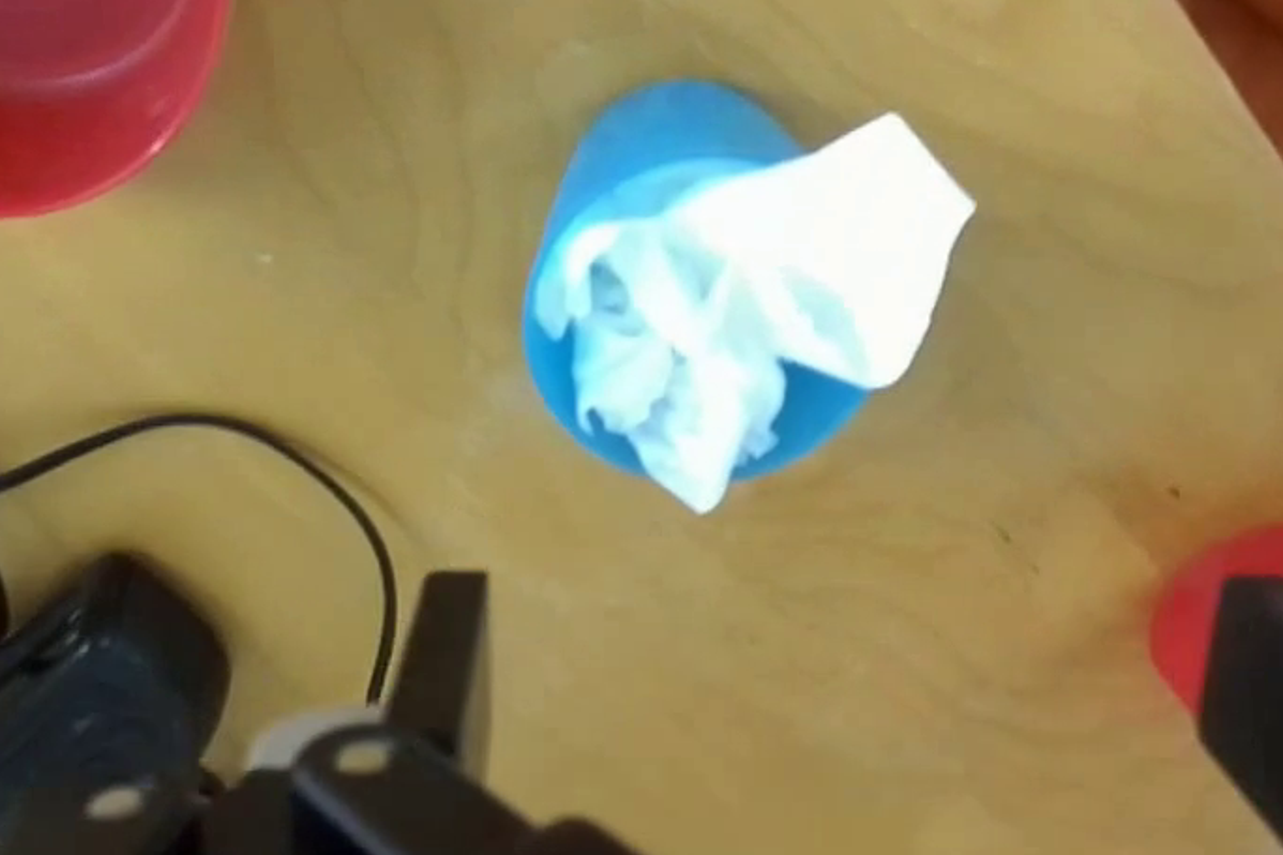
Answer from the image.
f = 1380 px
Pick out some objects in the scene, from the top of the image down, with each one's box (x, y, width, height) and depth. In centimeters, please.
blue cup: [523, 81, 344, 401], 28.6 cm
white crumpled tissue: [535, 114, 440, 400], 27.3 cm

